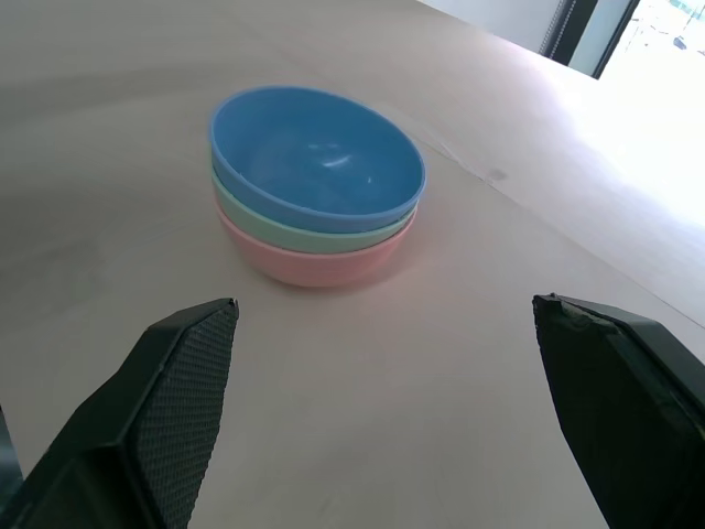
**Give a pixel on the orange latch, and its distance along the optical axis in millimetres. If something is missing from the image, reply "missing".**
missing

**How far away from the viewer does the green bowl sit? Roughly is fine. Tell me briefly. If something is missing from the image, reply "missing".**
Estimated at 220 mm.

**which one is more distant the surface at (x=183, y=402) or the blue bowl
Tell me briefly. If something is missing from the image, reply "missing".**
The blue bowl is farther.

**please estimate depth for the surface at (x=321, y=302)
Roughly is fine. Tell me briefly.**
Maybe 274 mm.

